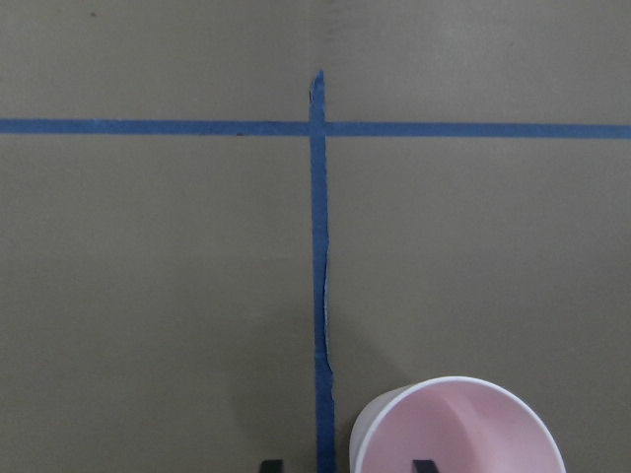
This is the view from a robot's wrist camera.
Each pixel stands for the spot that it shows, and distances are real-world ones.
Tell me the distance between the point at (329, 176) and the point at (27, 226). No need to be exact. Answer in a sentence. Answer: I get 17 cm.
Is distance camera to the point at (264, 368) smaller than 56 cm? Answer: yes
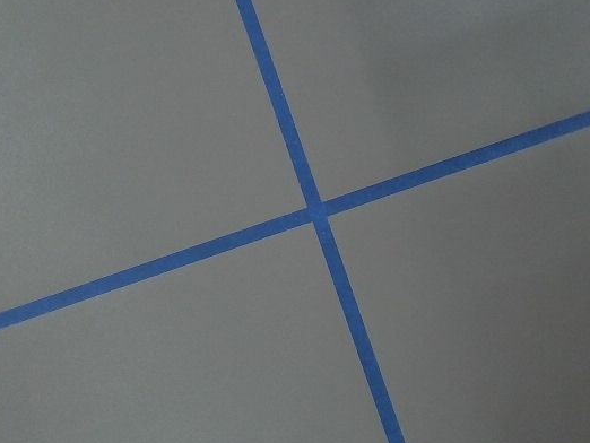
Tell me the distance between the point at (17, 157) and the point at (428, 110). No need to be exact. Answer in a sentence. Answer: I get 28 cm.
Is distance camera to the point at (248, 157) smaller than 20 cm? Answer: no
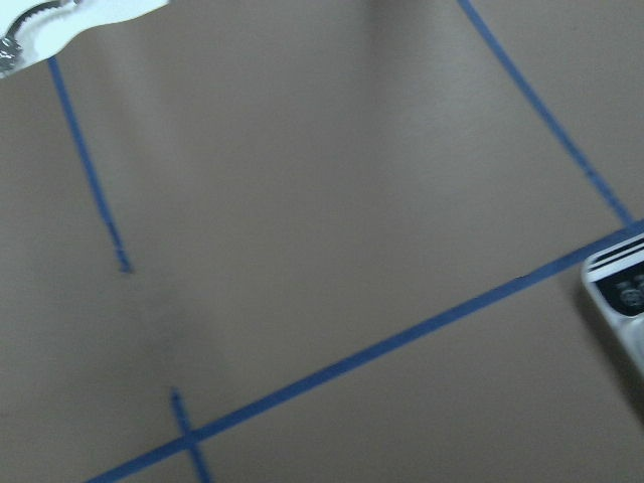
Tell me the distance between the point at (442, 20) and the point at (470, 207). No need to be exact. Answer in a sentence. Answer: I get 18 cm.
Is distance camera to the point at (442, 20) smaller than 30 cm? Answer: no
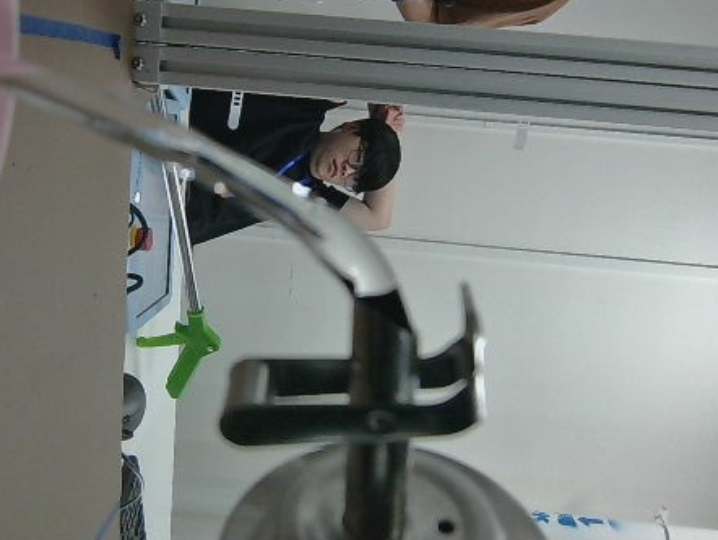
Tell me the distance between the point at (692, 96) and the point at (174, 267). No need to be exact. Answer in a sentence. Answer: I get 77 cm.
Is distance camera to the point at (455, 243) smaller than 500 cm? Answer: yes
